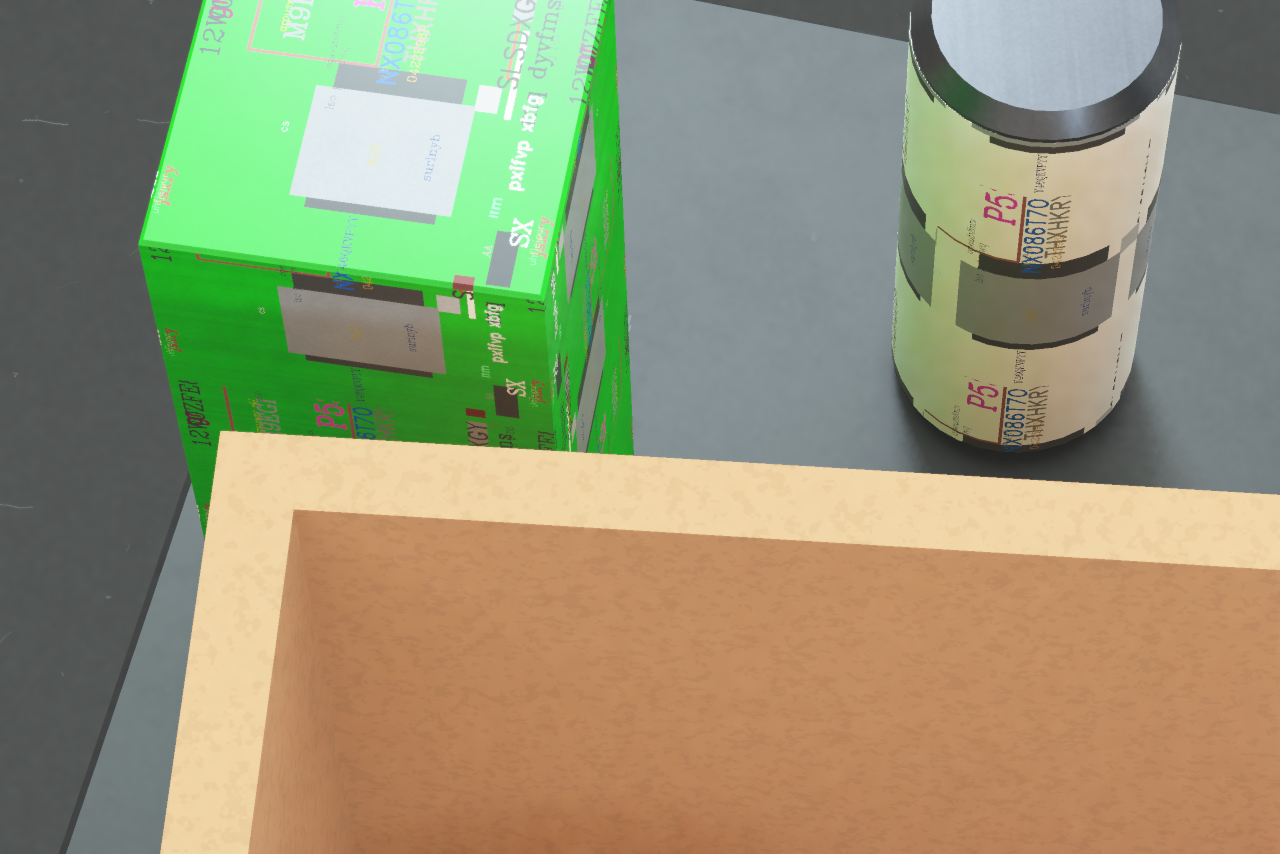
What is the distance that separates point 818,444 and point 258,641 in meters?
0.29

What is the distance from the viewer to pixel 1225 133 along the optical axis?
1021mm

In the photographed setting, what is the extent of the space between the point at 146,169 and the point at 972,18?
1.24 meters

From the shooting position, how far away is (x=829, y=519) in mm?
727

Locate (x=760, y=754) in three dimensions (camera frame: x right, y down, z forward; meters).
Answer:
(0.021, 0.058, 0.798)

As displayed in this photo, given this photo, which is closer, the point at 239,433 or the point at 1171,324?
the point at 239,433

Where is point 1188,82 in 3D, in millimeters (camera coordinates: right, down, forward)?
(255, -160, 2094)

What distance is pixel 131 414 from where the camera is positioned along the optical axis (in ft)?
6.62

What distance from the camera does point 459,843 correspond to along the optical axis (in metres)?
0.84

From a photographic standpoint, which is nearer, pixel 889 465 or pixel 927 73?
pixel 927 73

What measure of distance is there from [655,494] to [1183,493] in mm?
85

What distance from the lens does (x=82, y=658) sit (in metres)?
1.96

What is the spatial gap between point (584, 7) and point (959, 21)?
11.2 centimetres

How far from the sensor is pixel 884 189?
1016 millimetres

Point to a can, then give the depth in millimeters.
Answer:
(1028, 211), 891 millimeters

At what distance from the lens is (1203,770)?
0.79 metres

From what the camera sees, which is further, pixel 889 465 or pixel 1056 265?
pixel 889 465

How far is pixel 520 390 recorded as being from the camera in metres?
0.79
